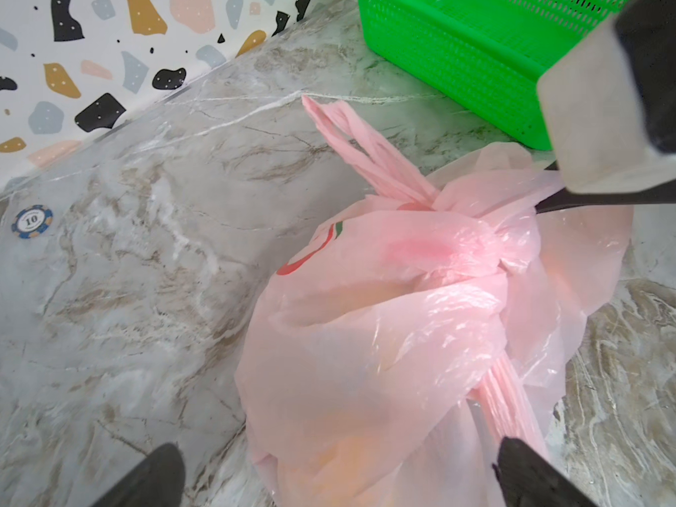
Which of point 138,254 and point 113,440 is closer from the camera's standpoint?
point 113,440

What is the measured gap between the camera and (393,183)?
0.198 metres

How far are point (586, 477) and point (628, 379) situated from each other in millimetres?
88

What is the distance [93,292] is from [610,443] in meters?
0.473

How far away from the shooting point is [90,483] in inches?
9.97

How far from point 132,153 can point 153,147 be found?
0.026 m

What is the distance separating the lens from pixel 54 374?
0.294m

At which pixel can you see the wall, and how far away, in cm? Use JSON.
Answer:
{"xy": [25, 35], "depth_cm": 36.1}

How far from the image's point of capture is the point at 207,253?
346 millimetres

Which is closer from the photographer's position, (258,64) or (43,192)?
(43,192)

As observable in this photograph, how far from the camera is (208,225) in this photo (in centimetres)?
36.3

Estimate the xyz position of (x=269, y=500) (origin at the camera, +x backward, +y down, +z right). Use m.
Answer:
(-0.244, 0.175, -0.051)

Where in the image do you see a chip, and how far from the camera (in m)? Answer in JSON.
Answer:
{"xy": [32, 221], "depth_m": 0.370}

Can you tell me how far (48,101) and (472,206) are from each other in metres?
0.489

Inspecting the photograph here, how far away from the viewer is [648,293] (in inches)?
12.13

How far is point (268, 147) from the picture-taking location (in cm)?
41.2

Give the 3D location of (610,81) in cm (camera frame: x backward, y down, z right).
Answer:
(-6.8, -3.2, 5.5)

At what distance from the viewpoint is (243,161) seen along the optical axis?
0.402 meters

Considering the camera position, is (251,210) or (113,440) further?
(251,210)
